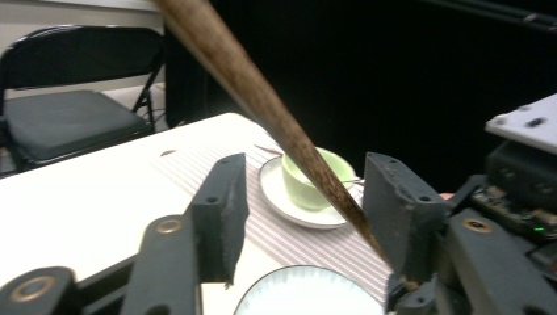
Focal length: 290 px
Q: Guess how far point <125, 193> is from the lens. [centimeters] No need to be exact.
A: 41cm
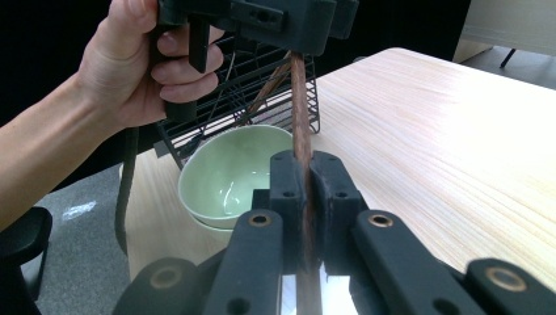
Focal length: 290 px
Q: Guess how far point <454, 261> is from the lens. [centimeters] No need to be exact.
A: 25cm
